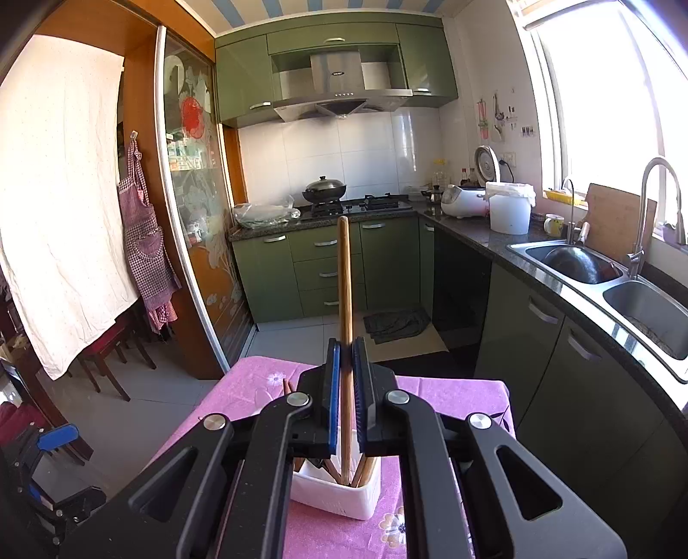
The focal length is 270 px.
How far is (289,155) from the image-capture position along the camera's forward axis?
1961 mm

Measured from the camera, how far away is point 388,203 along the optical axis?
1847mm

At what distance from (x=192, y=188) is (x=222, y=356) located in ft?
3.183

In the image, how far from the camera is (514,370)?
74.3 cm

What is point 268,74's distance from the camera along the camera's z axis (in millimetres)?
1374

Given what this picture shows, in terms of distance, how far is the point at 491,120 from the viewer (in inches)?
50.85

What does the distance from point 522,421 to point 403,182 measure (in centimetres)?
195.9

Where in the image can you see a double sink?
(602, 275)

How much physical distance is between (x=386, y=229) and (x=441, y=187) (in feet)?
2.134

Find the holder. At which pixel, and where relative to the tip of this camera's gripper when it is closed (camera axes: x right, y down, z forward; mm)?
(340, 495), offset (-2, 158, 57)

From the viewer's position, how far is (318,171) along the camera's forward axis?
2.031 m

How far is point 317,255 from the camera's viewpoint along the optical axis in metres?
1.758

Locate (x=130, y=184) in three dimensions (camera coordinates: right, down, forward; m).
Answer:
(-1.052, -0.495, 0.939)

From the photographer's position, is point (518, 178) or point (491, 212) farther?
point (518, 178)

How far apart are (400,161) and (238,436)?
2299 millimetres

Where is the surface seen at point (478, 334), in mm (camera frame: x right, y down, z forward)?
(599, 221, 1036)

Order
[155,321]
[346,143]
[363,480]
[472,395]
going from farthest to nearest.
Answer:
[346,143], [155,321], [472,395], [363,480]

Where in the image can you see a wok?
(325,189)

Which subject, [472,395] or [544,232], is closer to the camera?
[472,395]

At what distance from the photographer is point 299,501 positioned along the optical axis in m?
0.264
